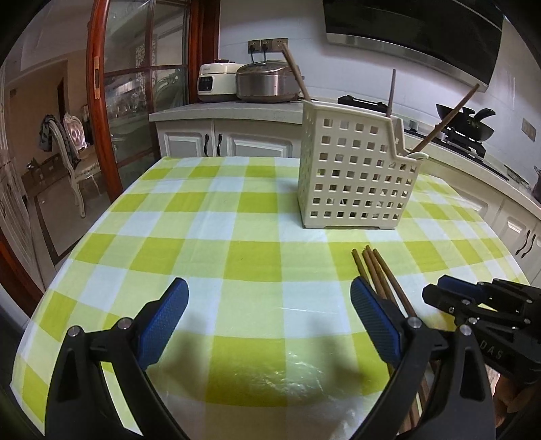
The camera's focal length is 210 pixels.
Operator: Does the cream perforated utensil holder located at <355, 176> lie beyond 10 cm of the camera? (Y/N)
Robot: Y.
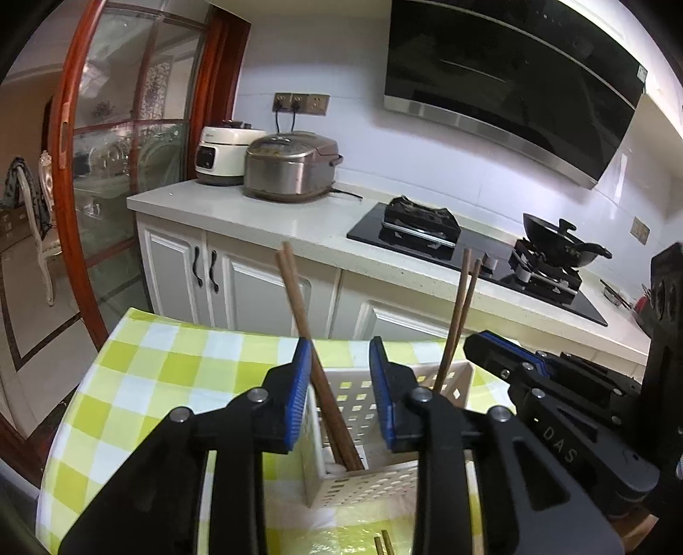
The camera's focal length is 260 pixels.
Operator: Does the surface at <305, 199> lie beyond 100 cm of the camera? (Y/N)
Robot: N.
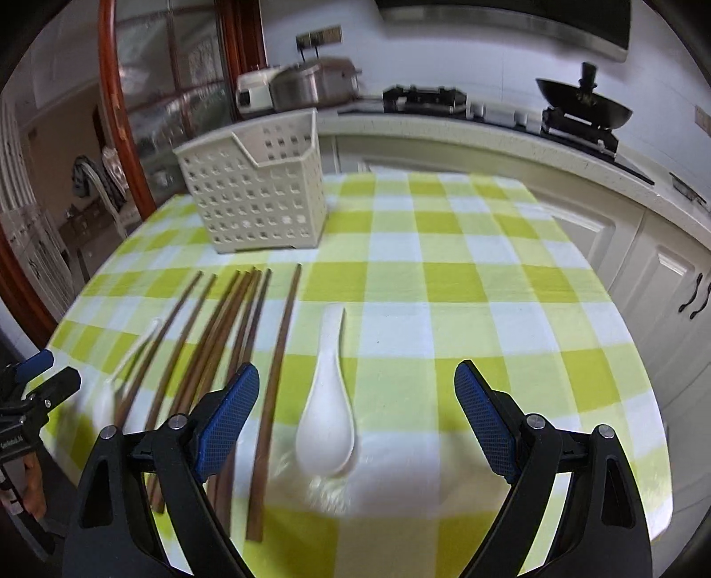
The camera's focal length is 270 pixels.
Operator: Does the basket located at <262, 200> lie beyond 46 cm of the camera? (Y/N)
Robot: N.
